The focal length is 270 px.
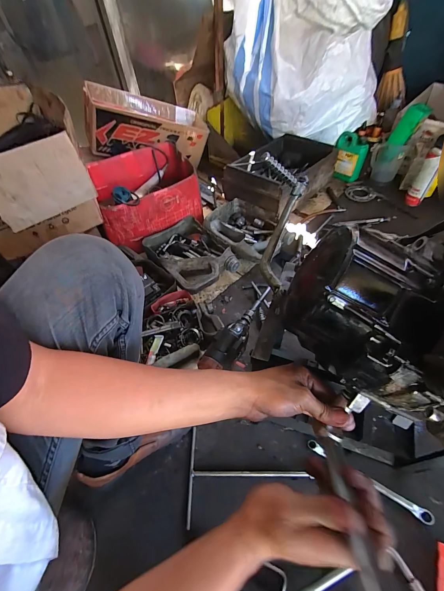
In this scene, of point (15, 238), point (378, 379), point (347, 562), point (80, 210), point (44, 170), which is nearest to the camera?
point (347, 562)

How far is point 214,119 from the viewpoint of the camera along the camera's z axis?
1.32 meters

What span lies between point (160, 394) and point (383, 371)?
236 millimetres

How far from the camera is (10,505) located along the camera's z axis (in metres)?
0.23

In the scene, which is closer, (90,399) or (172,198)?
(90,399)

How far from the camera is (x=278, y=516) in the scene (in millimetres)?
220

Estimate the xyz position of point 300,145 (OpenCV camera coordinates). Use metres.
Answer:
(0.349, -0.655, 1.259)

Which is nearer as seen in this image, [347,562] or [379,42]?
[347,562]

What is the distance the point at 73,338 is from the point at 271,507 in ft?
0.93

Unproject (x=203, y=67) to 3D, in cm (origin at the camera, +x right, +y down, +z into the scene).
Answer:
(-8.9, -105.7, 136.5)

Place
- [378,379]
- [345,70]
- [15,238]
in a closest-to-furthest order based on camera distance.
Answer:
[378,379] → [15,238] → [345,70]

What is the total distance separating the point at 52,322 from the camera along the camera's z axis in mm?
308

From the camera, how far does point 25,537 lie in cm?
23.2

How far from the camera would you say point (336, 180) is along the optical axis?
1.33 meters

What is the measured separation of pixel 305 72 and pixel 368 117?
340 mm

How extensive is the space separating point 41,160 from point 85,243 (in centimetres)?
40.4

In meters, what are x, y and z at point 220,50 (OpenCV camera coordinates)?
(-0.008, -1.020, 1.232)

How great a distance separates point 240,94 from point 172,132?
0.33 meters

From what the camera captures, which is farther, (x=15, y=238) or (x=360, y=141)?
(x=360, y=141)

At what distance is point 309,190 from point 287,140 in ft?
1.07

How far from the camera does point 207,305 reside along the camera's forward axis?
783 millimetres

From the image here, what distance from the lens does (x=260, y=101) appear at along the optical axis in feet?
3.91

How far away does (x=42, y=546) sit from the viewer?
23.9 centimetres
